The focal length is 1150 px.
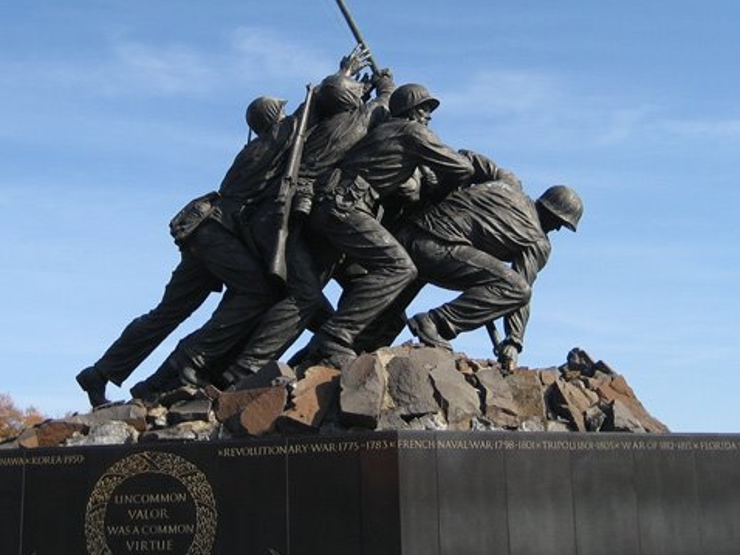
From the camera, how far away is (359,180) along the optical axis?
12799 millimetres

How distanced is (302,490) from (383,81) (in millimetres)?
6446

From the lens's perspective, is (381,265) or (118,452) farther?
(381,265)

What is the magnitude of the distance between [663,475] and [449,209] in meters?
3.90

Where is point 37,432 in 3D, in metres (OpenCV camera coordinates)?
(-3.39, 1.58, 11.72)

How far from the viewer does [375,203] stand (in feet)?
43.2

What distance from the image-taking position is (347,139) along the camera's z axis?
13.2m

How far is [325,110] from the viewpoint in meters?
13.7

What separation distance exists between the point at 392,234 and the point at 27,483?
495 cm

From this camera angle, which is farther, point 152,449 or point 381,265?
point 381,265

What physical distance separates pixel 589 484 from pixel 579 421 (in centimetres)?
106

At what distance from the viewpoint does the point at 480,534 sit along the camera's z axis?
10.3 meters

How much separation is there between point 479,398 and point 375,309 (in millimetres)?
1627

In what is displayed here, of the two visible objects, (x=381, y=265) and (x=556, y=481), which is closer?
(x=556, y=481)

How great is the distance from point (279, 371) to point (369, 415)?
4.39 feet

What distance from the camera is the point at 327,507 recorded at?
10140 mm

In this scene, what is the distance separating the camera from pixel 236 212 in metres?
13.3

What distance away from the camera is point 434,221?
43.5ft

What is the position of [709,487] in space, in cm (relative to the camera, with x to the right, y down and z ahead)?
(332, 206, 1148)

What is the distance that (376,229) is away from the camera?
12.7 m

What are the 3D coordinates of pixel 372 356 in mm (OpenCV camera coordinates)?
(21, 763, 11192)
